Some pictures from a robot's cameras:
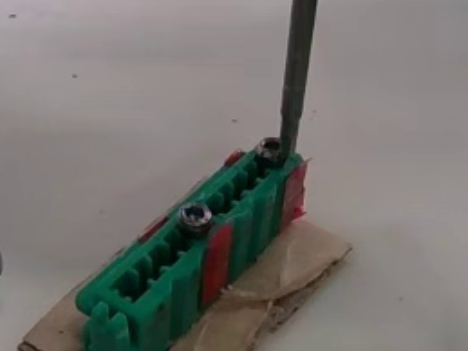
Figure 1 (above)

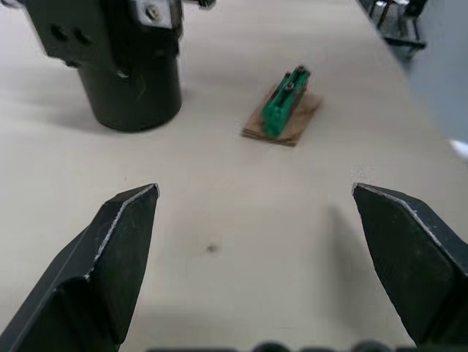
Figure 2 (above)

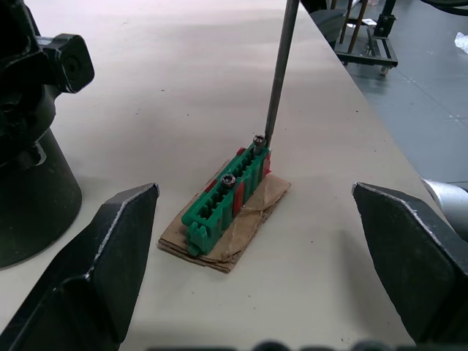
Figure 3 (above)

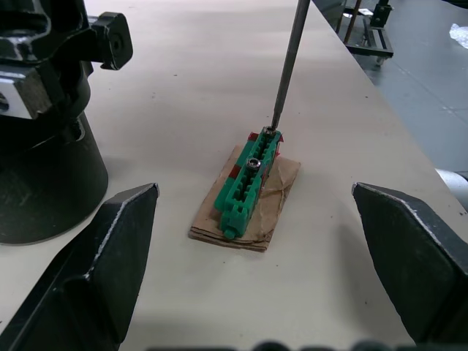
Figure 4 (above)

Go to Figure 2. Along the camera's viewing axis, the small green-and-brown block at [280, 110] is 14.0 cm out.
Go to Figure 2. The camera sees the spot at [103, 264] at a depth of 6.0 cm.
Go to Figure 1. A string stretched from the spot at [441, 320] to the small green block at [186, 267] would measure 4.4 cm.
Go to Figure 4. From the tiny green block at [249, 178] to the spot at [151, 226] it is 3.8 cm.
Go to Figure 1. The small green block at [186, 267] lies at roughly 10.3 cm from the camera.
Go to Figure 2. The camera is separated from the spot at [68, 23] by 10.8 cm.
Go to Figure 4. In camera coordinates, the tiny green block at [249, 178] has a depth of 10.7 cm.
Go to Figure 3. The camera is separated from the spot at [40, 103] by 8.1 cm.
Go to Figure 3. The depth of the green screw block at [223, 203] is 9.8 cm.
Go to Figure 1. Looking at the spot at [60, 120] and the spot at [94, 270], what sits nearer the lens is the spot at [94, 270].
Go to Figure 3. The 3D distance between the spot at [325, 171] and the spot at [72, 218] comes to 10.7 cm.
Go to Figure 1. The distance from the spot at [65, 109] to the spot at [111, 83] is 1.4 cm.
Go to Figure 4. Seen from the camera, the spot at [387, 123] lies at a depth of 15.8 cm.
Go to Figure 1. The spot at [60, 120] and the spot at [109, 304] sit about 6.5 cm from each other.
